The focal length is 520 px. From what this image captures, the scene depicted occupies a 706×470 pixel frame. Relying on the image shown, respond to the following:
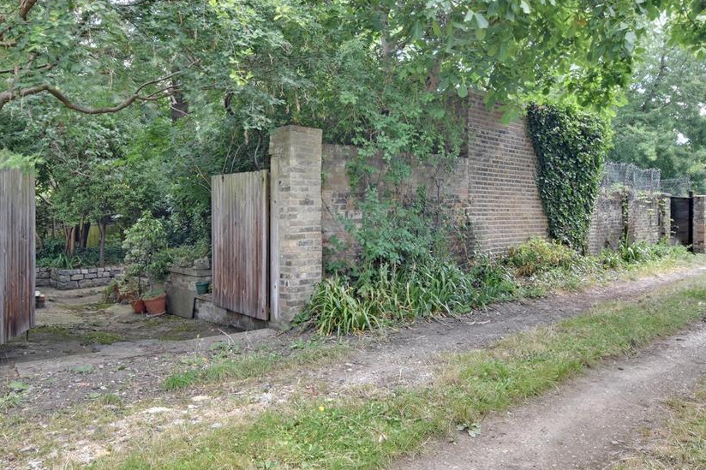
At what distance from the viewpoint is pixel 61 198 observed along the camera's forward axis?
37.4 feet

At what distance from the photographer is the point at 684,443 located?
313 cm

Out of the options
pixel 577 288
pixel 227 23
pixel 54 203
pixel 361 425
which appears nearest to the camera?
pixel 361 425

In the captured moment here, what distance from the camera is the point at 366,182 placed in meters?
6.87

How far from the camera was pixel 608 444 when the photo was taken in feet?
10.6

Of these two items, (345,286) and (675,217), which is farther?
(675,217)

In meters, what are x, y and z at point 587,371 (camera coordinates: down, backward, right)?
(1.20, -4.60, 2.06)

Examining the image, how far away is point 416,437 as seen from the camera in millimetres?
3224

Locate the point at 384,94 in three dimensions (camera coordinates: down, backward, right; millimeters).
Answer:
(-1770, -6479, 393)

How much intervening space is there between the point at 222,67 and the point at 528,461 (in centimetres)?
441

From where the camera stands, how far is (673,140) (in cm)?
2244

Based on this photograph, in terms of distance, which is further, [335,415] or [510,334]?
[510,334]

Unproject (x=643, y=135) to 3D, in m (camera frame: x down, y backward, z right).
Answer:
(-4.24, -21.89, 12.35)

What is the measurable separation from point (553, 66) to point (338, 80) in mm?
3501

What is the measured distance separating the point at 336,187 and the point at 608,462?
14.3ft

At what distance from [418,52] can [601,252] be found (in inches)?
274

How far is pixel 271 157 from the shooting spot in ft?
20.2

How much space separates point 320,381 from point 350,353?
84cm

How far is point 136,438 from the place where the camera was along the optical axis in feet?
10.4

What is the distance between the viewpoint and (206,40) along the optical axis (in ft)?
16.9

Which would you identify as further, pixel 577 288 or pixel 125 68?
pixel 577 288

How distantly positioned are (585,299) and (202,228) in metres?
6.27

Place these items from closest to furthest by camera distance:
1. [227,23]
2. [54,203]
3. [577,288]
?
[227,23]
[577,288]
[54,203]
